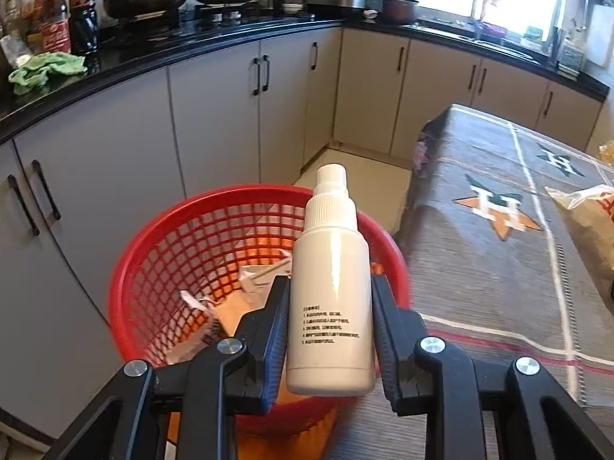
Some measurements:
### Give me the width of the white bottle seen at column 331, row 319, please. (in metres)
0.027 metres

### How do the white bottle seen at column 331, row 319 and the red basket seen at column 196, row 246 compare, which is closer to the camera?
The white bottle

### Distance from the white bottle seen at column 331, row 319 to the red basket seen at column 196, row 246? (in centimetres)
21.5 centimetres

